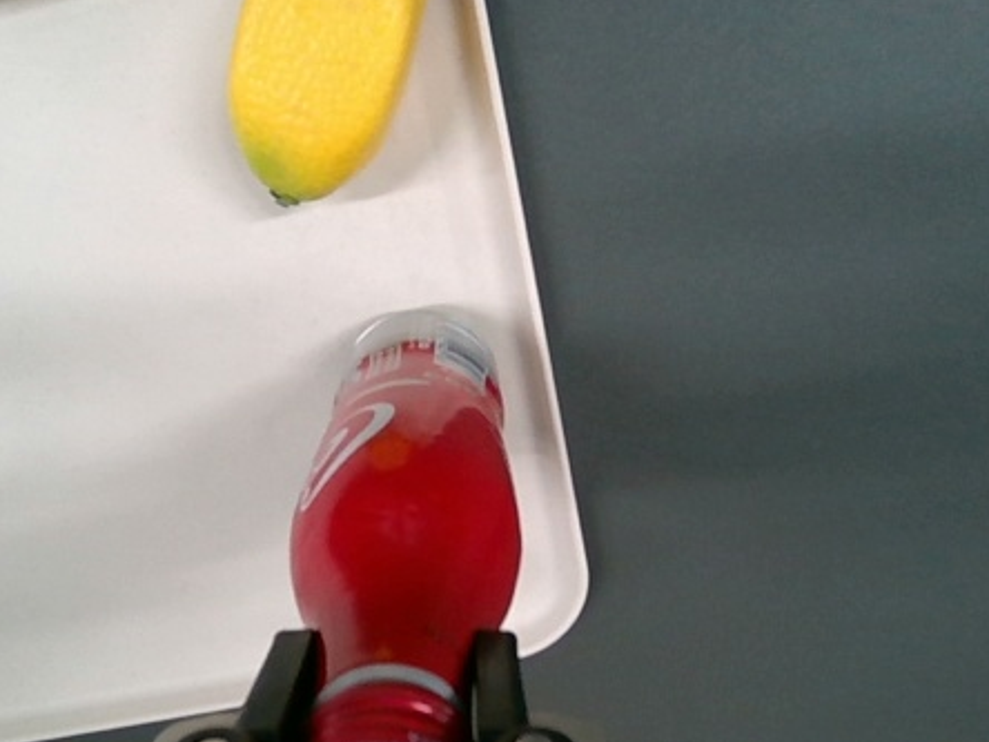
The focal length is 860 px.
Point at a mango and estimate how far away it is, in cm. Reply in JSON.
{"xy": [326, 45], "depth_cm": 22.5}
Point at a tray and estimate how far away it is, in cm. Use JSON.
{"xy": [5, 362], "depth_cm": 30.0}
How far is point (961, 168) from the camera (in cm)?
28.5
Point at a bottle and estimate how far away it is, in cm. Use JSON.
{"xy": [406, 520], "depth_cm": 15.9}
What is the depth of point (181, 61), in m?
0.273
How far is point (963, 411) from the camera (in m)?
0.310
